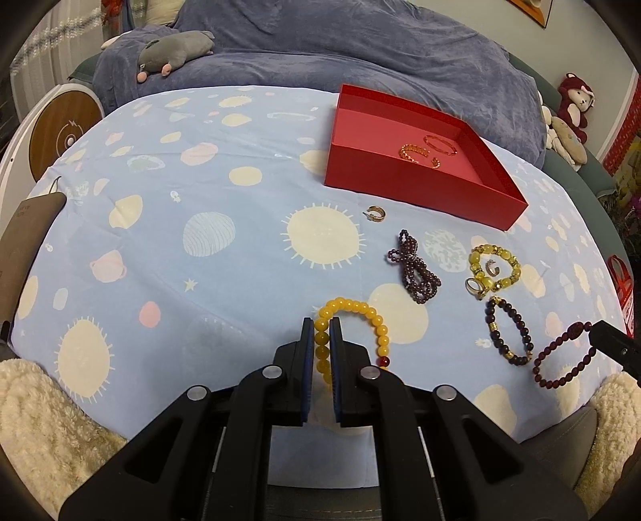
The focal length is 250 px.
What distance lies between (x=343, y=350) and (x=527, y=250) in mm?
303

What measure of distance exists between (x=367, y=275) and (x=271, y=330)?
0.270 ft

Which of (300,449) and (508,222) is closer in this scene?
(300,449)

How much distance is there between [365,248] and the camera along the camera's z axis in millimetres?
200

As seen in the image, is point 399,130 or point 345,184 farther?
point 399,130

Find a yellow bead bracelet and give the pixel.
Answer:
(374,324)

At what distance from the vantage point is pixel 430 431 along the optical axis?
0.06 m

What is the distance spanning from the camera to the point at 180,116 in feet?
1.03

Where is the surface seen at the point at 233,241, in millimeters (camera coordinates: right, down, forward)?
(-69, -15, 185)

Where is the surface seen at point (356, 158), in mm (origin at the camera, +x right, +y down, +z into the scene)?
(32, -91, 206)

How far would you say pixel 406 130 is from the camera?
1.174 ft

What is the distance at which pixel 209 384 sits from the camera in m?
0.12

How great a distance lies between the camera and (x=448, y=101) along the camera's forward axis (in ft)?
2.55

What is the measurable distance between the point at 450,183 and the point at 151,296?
278mm

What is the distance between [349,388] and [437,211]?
0.23 m

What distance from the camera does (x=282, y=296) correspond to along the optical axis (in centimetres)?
16.6

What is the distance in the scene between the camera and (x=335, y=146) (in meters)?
0.20

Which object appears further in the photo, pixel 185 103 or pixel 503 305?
pixel 185 103
